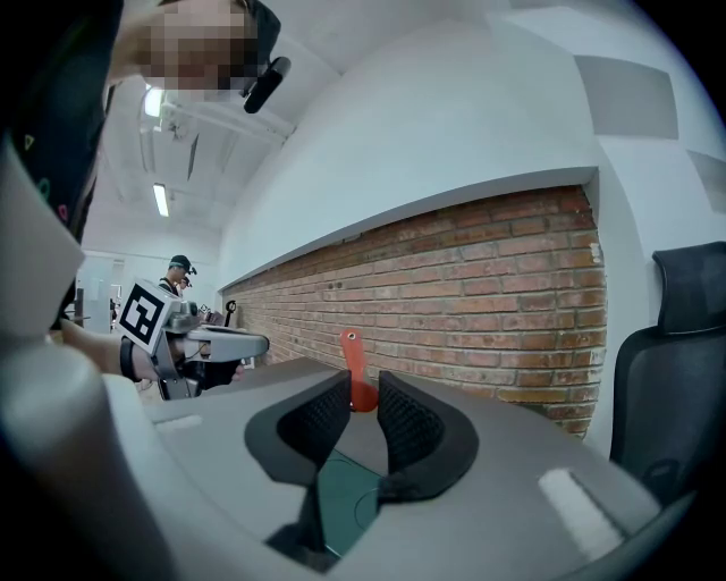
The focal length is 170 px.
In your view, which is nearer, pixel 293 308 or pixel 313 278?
pixel 313 278

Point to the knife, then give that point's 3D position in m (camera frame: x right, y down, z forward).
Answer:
(363, 392), at (-0.001, 0.069, 0.103)

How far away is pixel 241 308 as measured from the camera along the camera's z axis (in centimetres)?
223.5

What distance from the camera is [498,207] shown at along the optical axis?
437 mm

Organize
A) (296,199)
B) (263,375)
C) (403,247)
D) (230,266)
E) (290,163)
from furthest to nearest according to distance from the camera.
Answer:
(230,266)
(290,163)
(296,199)
(263,375)
(403,247)

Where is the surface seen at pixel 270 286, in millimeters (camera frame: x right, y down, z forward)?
(-880, -17, 1484)

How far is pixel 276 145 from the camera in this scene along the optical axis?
1406mm

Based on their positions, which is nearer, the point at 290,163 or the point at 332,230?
the point at 332,230

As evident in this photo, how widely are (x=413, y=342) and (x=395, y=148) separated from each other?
2.431 ft

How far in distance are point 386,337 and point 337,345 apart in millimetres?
311

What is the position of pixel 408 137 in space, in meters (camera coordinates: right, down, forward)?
(0.165, -0.558, 0.502)

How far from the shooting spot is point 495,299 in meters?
0.445

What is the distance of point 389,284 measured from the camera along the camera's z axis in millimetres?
688

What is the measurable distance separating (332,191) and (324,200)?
0.206ft

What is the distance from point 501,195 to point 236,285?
3354mm

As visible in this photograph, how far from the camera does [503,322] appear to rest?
1.399ft

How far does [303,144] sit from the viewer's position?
1045 mm

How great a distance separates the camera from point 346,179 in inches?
27.37
